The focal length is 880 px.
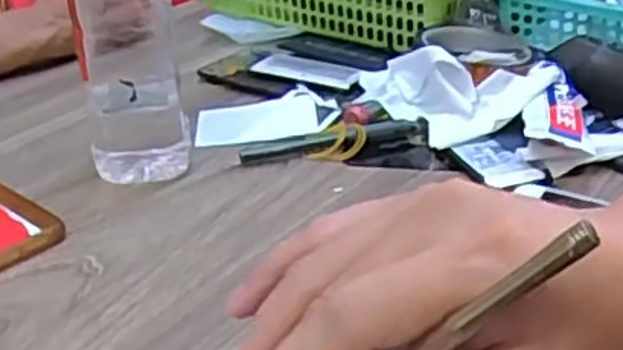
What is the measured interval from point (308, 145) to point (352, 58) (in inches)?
5.32

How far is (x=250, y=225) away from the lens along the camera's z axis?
0.51 m

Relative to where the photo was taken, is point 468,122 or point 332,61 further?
point 332,61

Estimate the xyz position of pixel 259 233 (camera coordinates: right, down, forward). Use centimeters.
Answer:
(-2.8, 3.3, 50.2)

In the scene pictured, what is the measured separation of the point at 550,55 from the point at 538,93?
5.7 centimetres

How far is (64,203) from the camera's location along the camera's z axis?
21.31 inches

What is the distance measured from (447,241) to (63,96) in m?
0.46

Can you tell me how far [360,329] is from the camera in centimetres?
25.9

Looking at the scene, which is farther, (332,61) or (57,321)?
(332,61)

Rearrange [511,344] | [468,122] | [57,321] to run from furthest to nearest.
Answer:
[468,122]
[57,321]
[511,344]

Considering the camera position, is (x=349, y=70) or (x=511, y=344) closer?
(x=511, y=344)

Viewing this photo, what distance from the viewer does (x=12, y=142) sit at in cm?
62.0

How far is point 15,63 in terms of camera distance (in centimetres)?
72.0

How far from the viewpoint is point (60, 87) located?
694 mm

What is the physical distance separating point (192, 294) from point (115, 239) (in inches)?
2.81

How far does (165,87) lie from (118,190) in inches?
3.20

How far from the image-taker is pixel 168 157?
56.6 cm

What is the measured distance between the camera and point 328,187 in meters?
0.55

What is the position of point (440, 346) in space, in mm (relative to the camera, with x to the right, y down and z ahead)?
(38, 51, 258)

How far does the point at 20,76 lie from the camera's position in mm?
711

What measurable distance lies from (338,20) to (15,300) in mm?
379

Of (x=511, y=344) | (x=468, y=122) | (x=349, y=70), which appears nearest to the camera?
(x=511, y=344)

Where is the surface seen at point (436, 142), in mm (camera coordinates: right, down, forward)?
(84, -22, 581)
